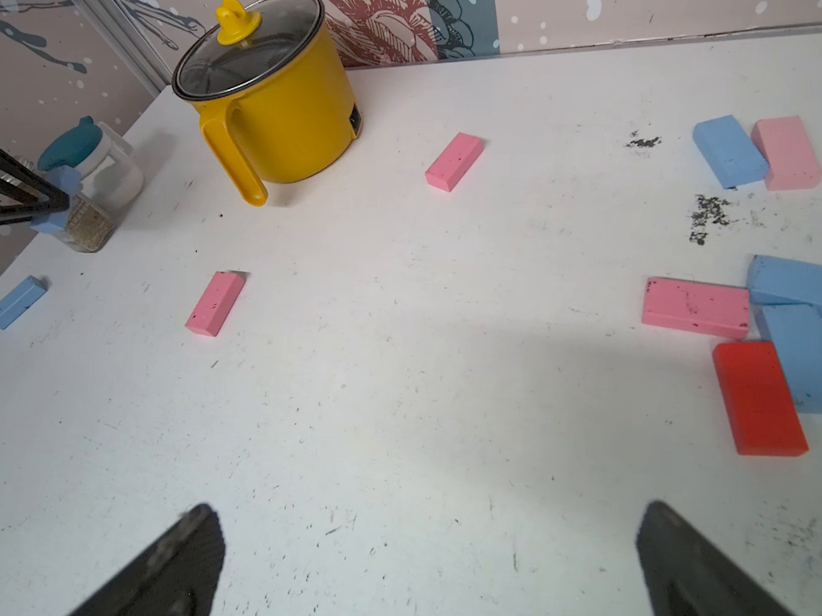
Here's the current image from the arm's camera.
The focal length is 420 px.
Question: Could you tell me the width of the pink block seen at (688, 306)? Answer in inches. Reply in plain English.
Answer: To grasp the pink block seen at (688, 306), the gripper must open about 1.3 in.

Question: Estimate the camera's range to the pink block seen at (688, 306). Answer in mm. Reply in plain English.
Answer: The distance between the lens and the pink block seen at (688, 306) is 282 mm.

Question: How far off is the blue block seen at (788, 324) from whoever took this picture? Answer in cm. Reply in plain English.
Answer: Along the camera's viewing axis, the blue block seen at (788, 324) is 26.0 cm out.

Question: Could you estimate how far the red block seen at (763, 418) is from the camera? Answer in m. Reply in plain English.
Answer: Seen from the camera, the red block seen at (763, 418) lies at a depth of 0.239 m.

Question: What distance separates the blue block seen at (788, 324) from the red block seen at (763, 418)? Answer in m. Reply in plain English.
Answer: The blue block seen at (788, 324) and the red block seen at (763, 418) sit about 0.061 m from each other.

